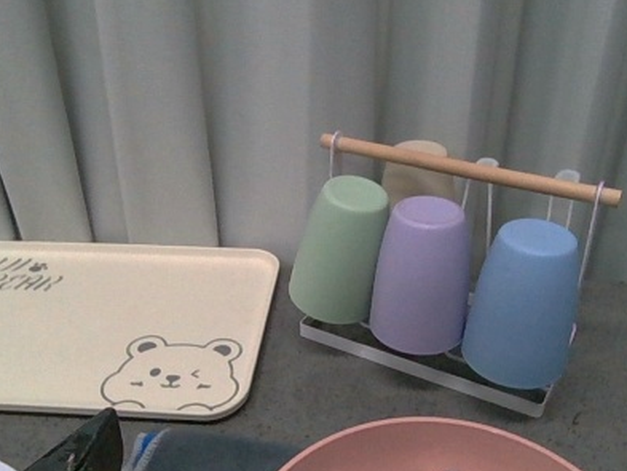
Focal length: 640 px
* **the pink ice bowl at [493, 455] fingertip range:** 29 cm
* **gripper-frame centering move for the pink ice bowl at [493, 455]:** right 9 cm, down 20 cm
